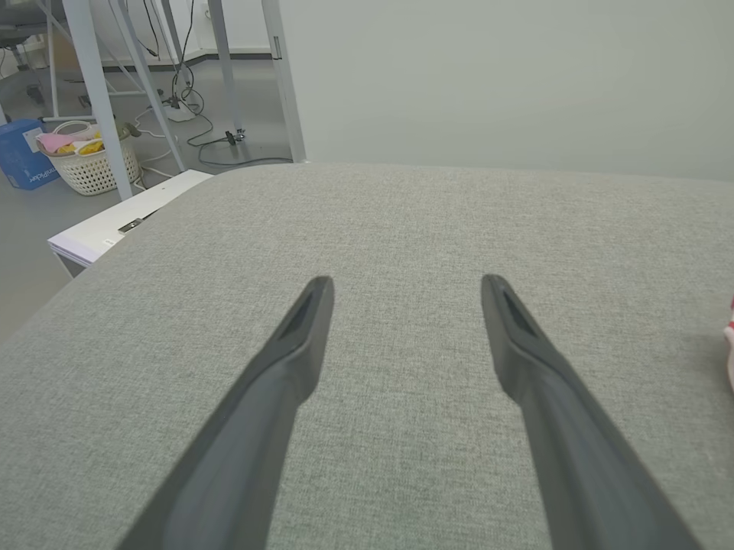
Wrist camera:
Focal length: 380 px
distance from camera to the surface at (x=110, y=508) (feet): 0.6
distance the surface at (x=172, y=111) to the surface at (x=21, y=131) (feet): 2.3
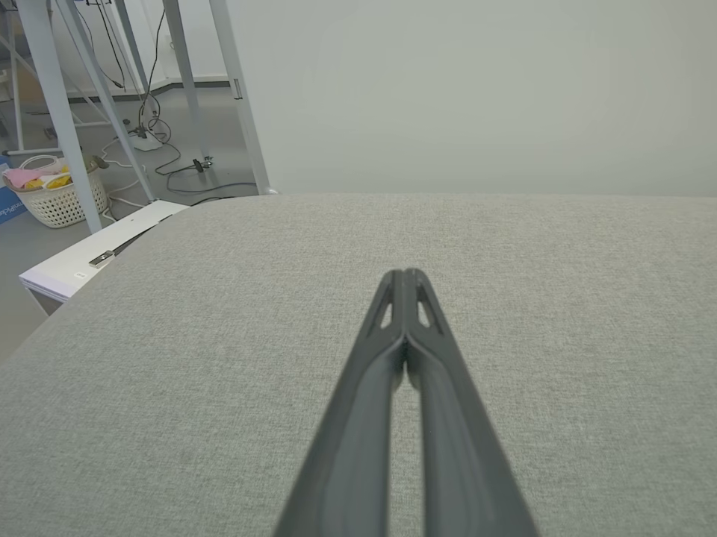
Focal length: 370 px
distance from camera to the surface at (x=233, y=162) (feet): 5.3
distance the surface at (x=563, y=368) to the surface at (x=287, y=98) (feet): 2.0
